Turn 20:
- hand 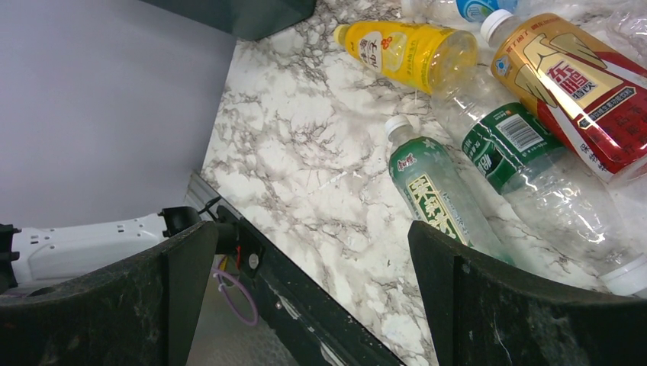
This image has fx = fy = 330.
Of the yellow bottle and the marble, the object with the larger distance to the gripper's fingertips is the marble.
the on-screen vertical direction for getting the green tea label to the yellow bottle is up
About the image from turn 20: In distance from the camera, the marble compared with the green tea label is farther.
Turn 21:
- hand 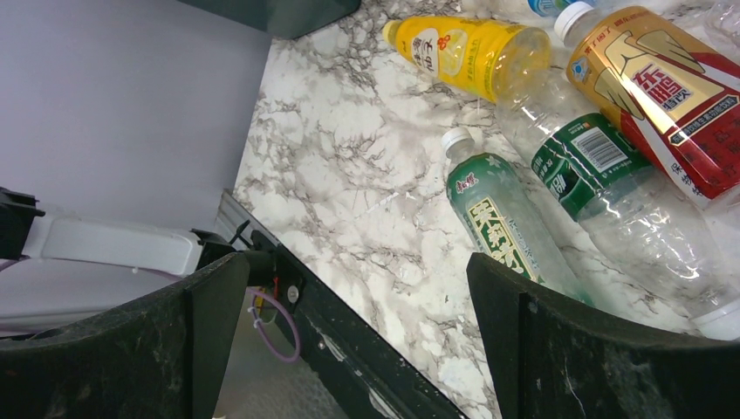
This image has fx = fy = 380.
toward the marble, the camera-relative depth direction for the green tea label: farther
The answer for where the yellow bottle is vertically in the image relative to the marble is up.
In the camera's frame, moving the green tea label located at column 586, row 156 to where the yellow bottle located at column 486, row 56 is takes 54 millimeters left, 93 millimeters up and 56 millimeters forward.
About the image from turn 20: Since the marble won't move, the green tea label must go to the left in the image to meet it.
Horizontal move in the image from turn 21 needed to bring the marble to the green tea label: right.
